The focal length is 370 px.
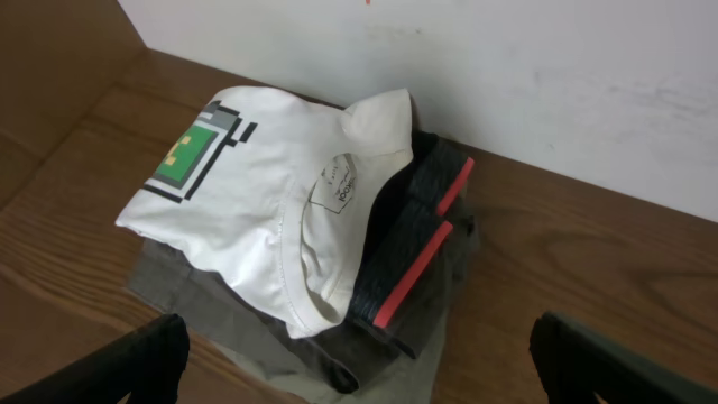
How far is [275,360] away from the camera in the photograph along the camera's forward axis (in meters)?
0.325

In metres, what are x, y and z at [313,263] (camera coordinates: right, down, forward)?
(-0.038, 0.048, 0.288)

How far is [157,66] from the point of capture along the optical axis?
528 mm

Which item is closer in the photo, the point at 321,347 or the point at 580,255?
the point at 321,347

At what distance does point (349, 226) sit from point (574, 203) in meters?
0.305

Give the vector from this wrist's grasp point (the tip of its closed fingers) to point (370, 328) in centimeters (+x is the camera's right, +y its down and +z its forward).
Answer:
(0.8, 6.9, 20.2)

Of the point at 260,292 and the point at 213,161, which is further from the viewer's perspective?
the point at 213,161

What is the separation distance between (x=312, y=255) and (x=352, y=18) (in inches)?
9.74

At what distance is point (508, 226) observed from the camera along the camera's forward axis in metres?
0.429

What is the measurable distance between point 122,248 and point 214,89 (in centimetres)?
24.3

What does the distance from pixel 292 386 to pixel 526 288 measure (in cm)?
26.4

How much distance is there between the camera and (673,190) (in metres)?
0.417

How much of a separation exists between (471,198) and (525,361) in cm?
18.7

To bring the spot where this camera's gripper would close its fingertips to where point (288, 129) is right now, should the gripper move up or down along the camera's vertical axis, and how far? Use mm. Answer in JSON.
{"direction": "up", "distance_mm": 104}

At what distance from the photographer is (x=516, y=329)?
0.380 metres

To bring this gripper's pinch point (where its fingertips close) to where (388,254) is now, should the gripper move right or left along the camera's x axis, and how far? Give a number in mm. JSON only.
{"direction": "right", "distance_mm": 24}

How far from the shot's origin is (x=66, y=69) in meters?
0.449

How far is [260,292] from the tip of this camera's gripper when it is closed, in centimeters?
21.1

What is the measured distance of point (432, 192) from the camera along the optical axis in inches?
13.81

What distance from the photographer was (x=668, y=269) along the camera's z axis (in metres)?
0.409

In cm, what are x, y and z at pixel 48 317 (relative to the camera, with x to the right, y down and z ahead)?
(-32.8, 12.0, 37.7)

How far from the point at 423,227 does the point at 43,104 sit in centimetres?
47.7

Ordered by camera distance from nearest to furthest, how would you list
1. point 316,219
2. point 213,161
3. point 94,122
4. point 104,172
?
1. point 316,219
2. point 213,161
3. point 104,172
4. point 94,122

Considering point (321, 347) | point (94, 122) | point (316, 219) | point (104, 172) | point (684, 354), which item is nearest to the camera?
point (321, 347)

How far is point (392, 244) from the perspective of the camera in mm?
325

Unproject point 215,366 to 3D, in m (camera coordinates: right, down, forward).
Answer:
(-0.145, 0.163, 0.360)

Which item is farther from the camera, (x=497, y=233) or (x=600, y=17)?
(x=497, y=233)
